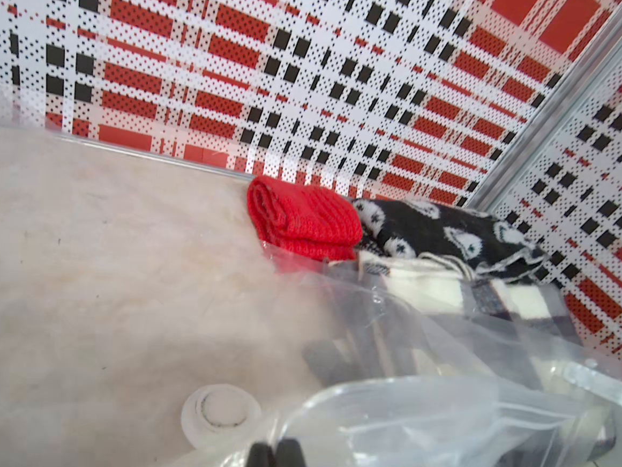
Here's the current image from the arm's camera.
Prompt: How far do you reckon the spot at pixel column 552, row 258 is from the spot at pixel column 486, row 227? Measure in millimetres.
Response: Best guess: 191 mm.

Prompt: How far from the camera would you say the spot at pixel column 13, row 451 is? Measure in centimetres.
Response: Close to 17.5 cm.

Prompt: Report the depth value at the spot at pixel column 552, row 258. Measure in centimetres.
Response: About 69.4 cm.

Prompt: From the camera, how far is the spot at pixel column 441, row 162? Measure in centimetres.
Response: Looks like 72.3 cm.

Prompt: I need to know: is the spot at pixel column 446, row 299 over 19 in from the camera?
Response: no

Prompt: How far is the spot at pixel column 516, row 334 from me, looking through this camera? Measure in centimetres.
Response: Maybe 36.9 cm.

